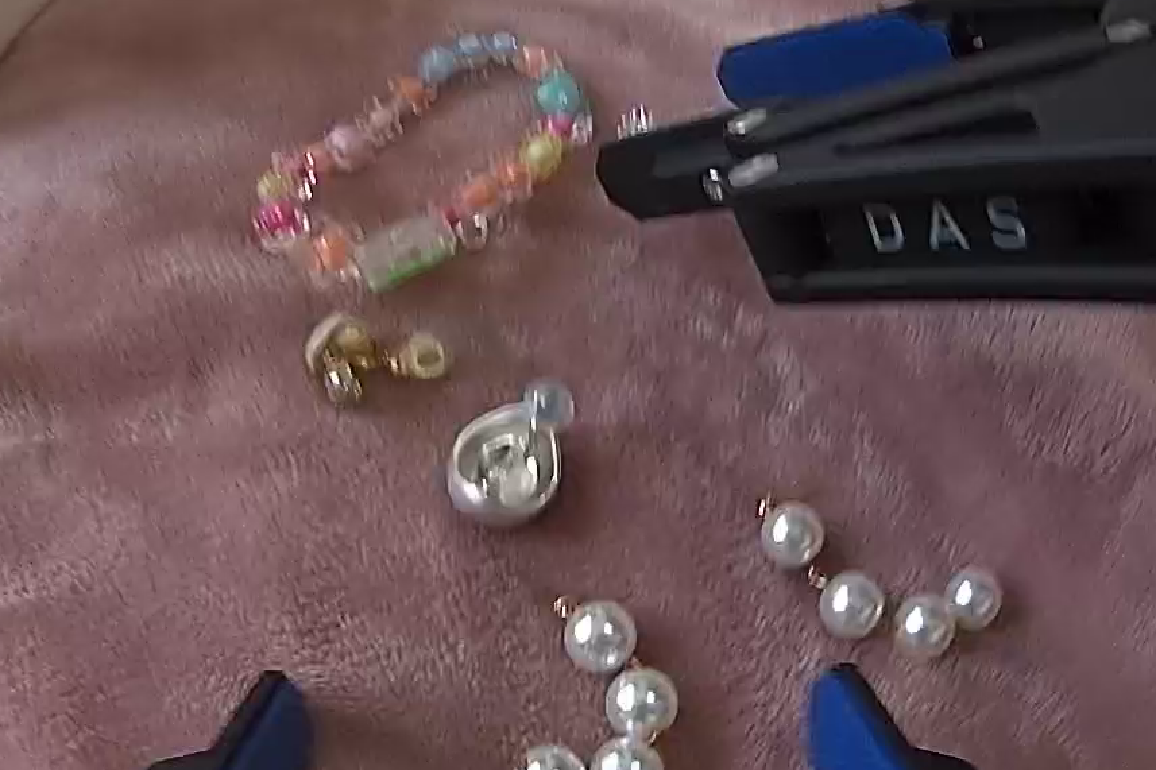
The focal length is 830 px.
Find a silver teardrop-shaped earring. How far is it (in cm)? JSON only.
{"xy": [505, 461], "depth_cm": 14.3}
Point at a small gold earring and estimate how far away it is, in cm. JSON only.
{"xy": [359, 355], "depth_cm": 15.1}
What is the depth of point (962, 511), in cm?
14.7
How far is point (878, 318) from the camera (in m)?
0.164
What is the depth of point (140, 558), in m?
0.128
